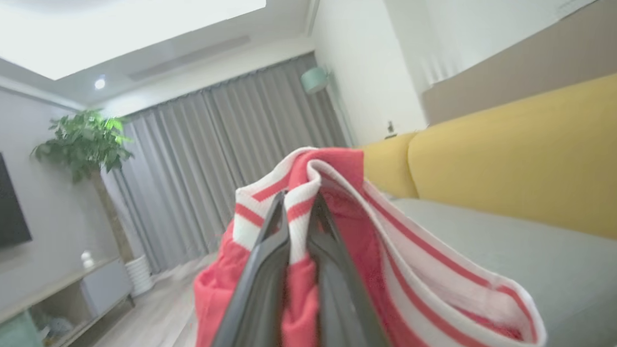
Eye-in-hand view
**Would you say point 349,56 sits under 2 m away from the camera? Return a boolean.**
False

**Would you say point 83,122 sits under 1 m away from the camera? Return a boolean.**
False

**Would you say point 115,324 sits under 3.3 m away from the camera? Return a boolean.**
True

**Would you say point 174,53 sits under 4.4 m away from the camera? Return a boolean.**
True

